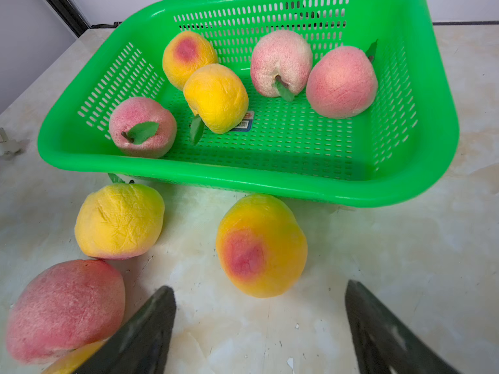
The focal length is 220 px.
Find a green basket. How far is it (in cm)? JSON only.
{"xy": [367, 160], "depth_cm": 24.1}
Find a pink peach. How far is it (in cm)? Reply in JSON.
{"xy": [341, 91], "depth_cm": 22.9}
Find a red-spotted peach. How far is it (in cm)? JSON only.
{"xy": [68, 308], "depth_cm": 16.9}
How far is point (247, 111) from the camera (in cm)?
31.4
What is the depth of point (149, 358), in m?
0.076
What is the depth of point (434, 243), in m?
0.196
